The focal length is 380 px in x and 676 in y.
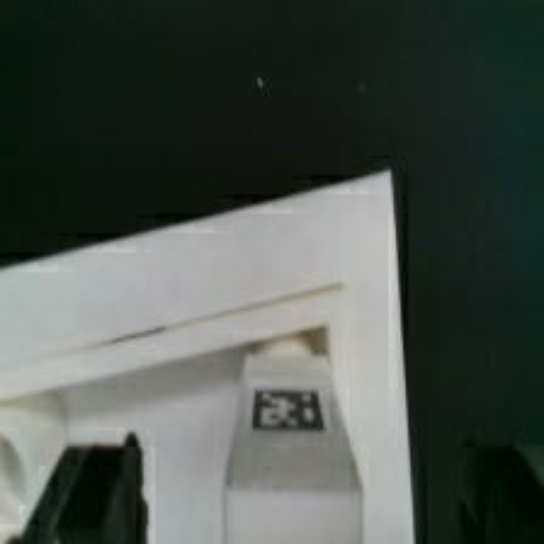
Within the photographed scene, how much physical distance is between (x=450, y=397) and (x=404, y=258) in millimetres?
41

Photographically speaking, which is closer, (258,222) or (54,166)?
(258,222)

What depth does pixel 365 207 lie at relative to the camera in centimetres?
13.7

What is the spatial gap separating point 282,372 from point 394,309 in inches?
1.72

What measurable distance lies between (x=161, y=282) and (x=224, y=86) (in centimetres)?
5.6

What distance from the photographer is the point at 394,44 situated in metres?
0.162

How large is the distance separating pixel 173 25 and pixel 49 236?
0.245 feet

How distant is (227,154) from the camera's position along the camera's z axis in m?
0.165

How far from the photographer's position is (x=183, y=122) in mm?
164

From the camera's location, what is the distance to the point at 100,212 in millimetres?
167

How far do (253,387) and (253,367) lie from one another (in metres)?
0.013

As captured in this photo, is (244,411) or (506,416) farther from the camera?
(506,416)

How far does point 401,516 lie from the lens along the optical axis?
0.144 m

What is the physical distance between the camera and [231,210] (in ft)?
0.545

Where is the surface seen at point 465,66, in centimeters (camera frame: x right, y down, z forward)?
(8.0, -4.8, 16.2)

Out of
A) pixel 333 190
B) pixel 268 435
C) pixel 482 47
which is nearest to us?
pixel 268 435

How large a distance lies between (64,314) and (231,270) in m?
0.063

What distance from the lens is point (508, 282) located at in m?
0.168

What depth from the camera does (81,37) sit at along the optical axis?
16.2 centimetres

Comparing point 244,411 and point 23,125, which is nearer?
point 244,411

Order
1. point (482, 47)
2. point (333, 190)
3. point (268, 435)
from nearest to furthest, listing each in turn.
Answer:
point (268, 435)
point (333, 190)
point (482, 47)

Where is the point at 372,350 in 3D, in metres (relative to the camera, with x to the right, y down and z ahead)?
(0.035, 0.017, 0.141)

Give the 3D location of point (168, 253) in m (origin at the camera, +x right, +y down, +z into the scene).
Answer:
(-0.039, -0.003, 0.139)
